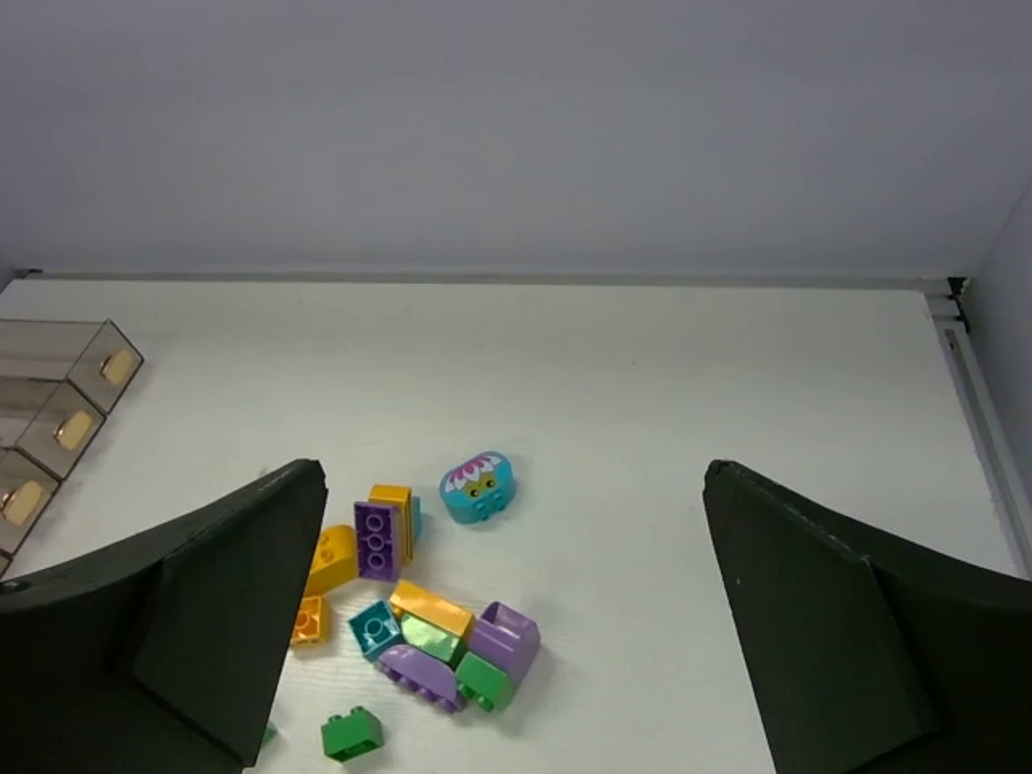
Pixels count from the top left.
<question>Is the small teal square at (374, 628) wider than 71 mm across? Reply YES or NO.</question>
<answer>NO</answer>
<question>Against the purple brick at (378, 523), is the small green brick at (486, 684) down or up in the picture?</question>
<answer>down</answer>
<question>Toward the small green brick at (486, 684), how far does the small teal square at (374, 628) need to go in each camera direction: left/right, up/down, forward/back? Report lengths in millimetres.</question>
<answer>85 mm to the right, 13 mm down and 63 mm back</answer>
